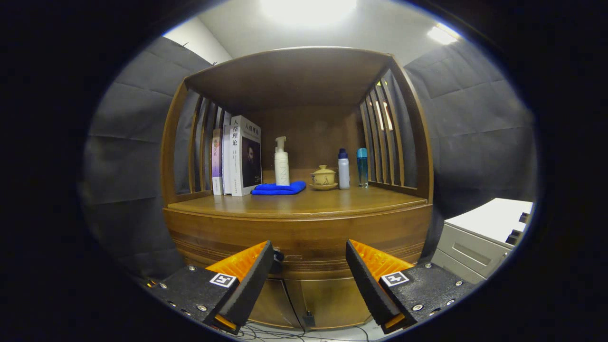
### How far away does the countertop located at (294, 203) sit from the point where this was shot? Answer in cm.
30.3 centimetres.

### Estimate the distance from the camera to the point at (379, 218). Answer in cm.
21.6 centimetres.

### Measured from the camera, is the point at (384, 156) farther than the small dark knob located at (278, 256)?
Yes.

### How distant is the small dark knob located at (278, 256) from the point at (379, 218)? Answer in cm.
17.2 centimetres.

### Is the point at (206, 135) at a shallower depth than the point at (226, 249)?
No.

